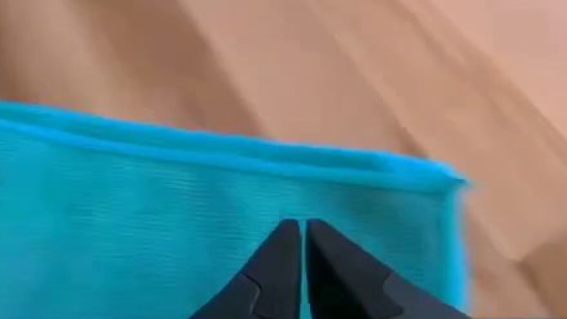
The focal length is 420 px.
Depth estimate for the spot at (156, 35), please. Looks like 16.6 cm.
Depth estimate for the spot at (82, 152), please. Looks like 14.7 cm.
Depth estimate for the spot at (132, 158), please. Looks like 14.6 cm.
